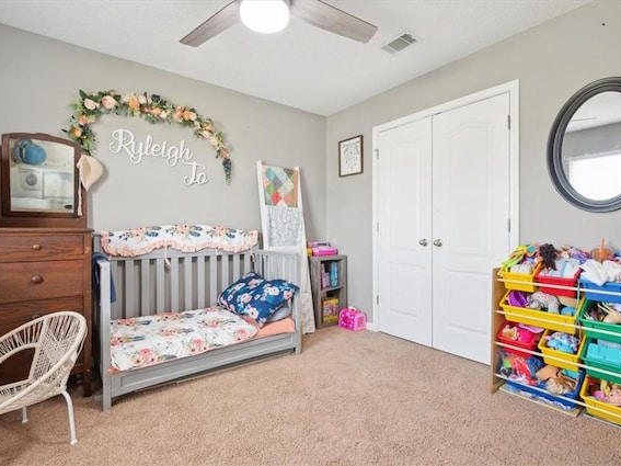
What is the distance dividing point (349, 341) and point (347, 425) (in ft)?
4.55

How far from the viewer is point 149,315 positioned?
282 cm

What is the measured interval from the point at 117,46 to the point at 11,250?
5.43 ft

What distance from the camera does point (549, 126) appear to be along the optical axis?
2278 millimetres

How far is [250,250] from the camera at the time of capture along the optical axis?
3.34 metres

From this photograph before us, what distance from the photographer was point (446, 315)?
2.88 metres

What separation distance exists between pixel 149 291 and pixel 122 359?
0.92 m

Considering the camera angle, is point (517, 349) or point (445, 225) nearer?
point (517, 349)

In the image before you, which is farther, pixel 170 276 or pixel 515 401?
pixel 170 276

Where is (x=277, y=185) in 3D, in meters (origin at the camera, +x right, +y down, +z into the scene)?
(-0.35, -0.50, 3.59)

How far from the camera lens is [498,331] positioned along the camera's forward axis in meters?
2.22

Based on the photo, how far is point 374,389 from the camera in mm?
2199

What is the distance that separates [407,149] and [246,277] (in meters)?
1.91

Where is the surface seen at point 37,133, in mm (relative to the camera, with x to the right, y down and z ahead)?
(-1926, -704, 2402)

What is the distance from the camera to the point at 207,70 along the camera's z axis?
294 cm

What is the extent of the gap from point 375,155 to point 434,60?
39.4 inches

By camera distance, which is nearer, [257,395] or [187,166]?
[257,395]

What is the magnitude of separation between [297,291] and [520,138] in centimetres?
200

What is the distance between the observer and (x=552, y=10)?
2167mm

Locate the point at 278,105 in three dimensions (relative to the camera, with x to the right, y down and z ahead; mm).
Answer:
(-345, -1383, 3696)

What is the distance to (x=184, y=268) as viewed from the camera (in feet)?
9.93
